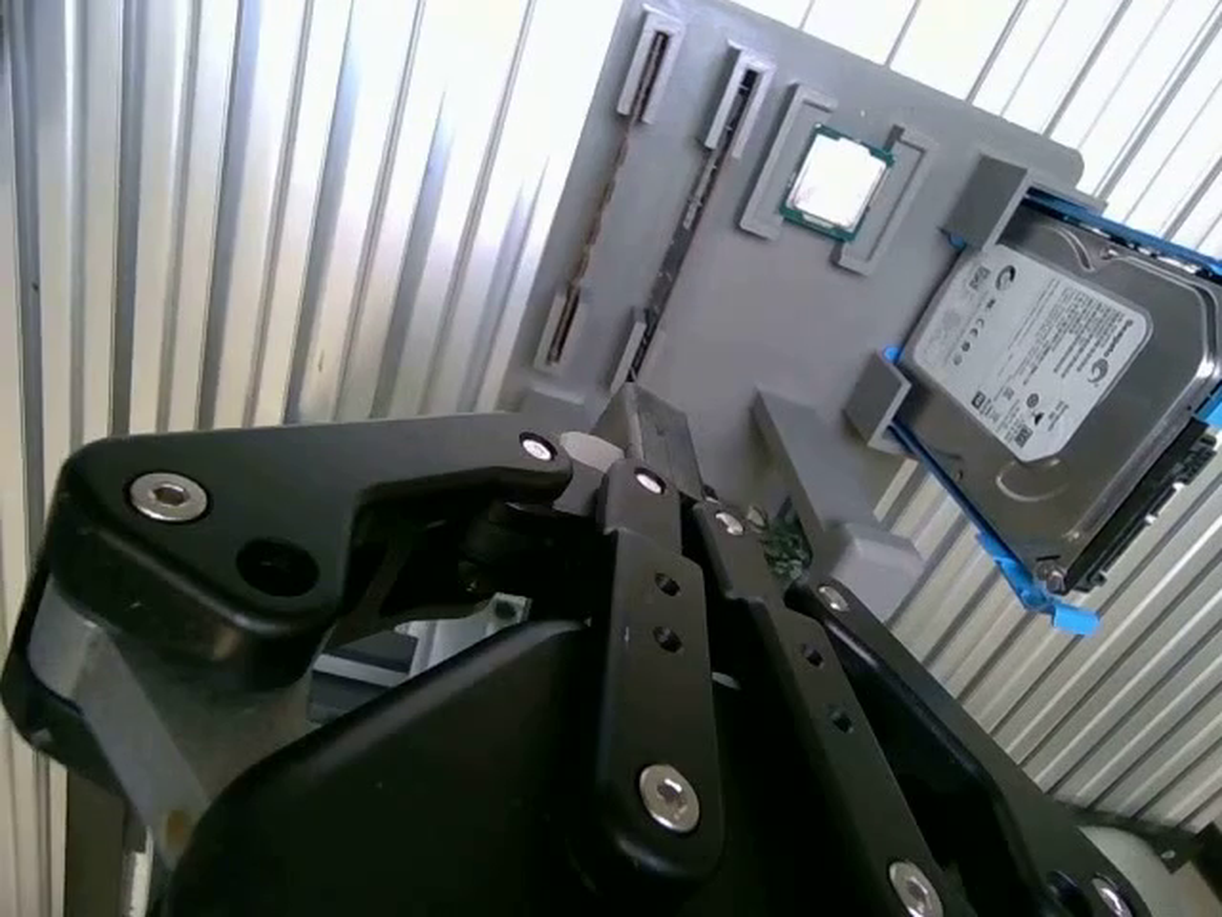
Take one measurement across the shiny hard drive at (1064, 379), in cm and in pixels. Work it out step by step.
Physical size ≈ 10.0 cm
Opposite edges: (962, 496), (1166, 263)
Apparent size = √((1166 - 962)² + (496 - 263)²) = 310 px
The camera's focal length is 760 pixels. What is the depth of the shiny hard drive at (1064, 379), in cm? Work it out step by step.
Distance from the camera = focal length · physical size / apparent size = 760 · 10.0 / 310 = 24.5 cm
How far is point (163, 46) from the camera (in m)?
0.292
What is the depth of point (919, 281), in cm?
34.0
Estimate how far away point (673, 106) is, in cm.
30.2
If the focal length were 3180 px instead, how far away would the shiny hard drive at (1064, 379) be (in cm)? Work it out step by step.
Distance from the camera = focal length · physical size / apparent size = 3180 · 10.0 / 310 = 102.6 cm
